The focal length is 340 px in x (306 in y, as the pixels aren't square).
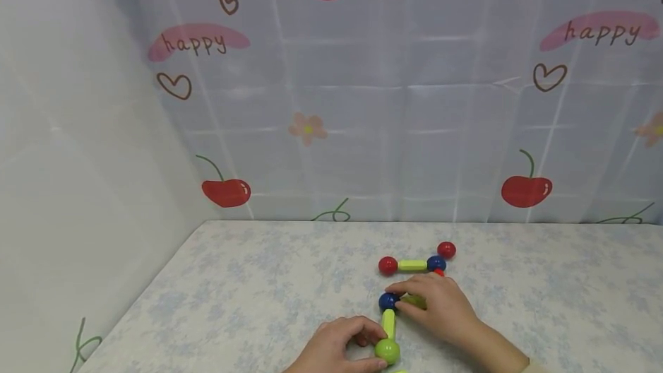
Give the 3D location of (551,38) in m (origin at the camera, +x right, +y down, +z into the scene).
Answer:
(0.325, -0.244, 0.466)

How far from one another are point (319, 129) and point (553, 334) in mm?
519

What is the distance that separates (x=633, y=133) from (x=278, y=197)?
0.678 m

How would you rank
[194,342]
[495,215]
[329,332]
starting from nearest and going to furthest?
[329,332], [194,342], [495,215]

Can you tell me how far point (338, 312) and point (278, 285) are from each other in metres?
0.129

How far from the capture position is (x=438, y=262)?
56.7 cm

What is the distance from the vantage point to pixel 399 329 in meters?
0.491

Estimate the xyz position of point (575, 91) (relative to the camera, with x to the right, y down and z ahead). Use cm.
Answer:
(39.6, -17.1, 50.3)

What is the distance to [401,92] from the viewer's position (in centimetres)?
55.3

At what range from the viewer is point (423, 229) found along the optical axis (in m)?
0.681

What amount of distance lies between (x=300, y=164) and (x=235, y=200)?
0.185 m

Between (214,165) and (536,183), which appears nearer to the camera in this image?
(536,183)

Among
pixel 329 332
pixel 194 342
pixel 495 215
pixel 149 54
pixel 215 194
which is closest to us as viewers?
pixel 329 332

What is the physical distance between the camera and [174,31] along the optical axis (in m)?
0.556

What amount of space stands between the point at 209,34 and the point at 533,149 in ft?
1.917

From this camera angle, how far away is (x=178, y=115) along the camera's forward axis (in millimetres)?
644

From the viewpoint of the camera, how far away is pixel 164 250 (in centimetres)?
68.7

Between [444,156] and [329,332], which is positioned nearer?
[329,332]

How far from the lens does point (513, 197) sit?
25.19 inches

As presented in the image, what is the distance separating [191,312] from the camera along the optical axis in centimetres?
57.2

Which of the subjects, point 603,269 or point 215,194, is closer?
point 603,269

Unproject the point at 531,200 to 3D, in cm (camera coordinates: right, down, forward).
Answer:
(40.5, 3.1, 64.0)

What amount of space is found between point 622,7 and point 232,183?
0.733m
